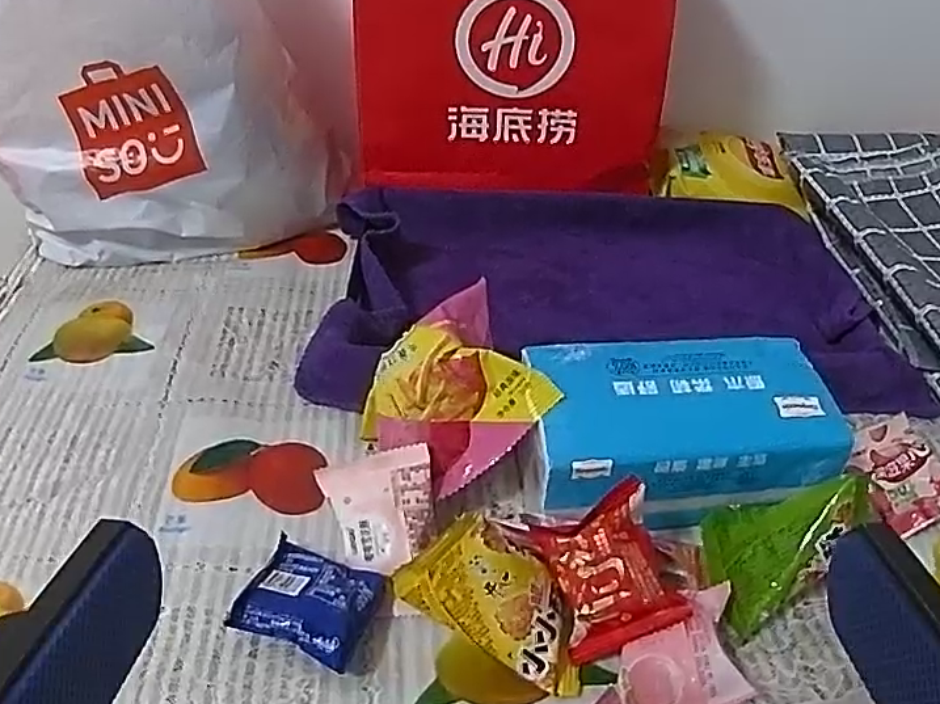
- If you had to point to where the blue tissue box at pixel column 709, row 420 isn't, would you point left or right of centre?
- left
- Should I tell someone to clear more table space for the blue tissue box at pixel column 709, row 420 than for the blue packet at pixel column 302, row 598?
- yes
